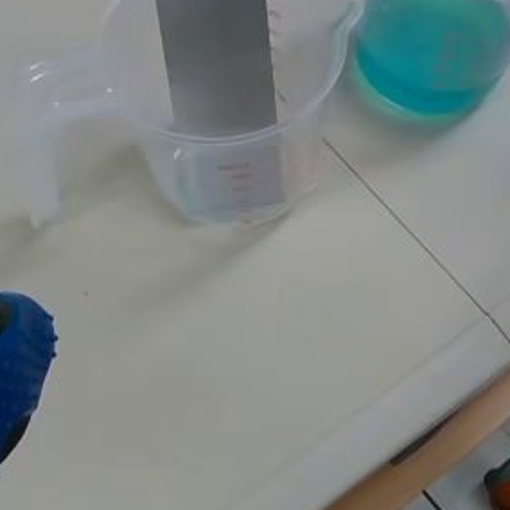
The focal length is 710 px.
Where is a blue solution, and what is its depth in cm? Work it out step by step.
Pixel: (433, 47)
Edge pixels: (360, 32), (501, 72)
Size in the image = sqrt((501 - 360)^2 + (72 - 32)^2) = 147 px
Physical size ≈ 7.1 cm
Distance = focal length * physical size / size in the image = 710 * 7.1 / 147 = 34.3 cm
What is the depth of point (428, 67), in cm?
32.8
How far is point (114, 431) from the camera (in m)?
0.287
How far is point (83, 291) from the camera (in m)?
0.309
